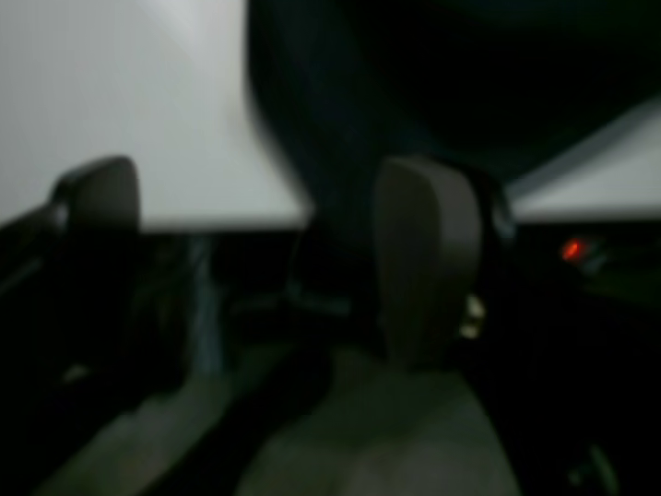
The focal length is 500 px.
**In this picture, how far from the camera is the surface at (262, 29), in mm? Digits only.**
159

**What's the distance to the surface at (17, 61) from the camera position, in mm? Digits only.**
182

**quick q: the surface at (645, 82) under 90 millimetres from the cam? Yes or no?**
No.

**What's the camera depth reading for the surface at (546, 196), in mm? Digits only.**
163

